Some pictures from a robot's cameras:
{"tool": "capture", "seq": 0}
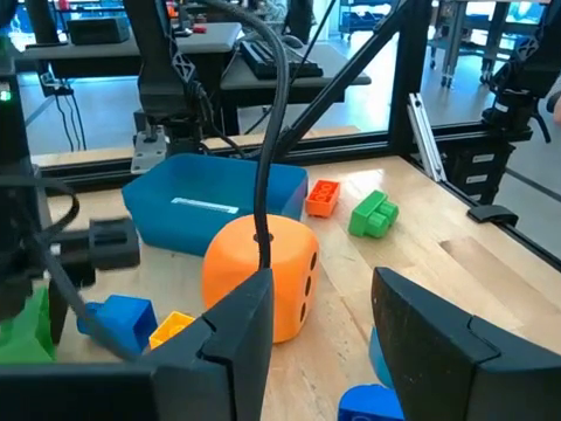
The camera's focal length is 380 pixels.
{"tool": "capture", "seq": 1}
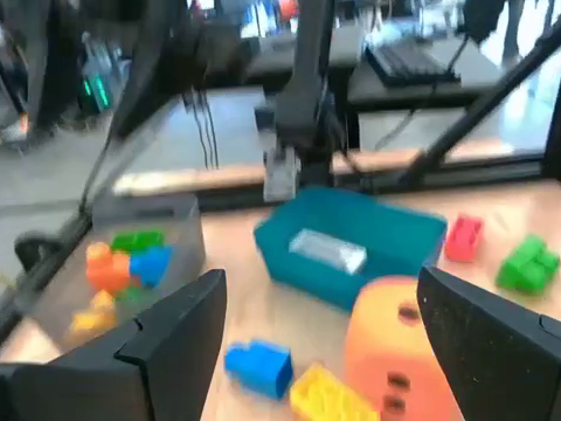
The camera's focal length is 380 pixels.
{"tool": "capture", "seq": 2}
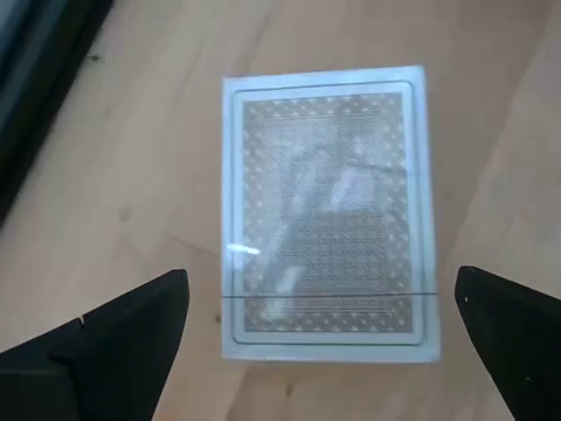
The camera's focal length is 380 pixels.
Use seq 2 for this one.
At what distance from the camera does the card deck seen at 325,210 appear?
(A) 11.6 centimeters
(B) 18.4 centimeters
(A)
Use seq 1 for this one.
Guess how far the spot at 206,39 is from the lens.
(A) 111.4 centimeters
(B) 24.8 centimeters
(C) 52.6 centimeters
(B)
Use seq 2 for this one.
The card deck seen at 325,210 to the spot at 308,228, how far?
0.7 centimeters
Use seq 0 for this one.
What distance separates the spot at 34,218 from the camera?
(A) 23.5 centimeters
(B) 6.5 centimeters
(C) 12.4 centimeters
(A)
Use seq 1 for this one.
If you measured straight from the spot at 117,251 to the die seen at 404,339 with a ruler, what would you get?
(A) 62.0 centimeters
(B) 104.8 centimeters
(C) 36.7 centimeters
(C)
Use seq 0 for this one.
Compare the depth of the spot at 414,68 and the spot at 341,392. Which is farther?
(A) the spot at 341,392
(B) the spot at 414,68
(B)
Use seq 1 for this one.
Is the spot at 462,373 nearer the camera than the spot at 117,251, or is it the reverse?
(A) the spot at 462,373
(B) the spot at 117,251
(A)
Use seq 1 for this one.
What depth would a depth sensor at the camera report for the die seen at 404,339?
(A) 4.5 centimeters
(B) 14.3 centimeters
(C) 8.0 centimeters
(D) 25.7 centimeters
(D)
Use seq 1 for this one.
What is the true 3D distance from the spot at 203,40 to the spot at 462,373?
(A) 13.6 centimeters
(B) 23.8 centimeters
(B)
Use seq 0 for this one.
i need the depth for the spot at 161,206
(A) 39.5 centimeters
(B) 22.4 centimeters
(A)
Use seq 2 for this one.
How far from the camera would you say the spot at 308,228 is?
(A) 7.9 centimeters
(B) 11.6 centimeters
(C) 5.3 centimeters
(B)
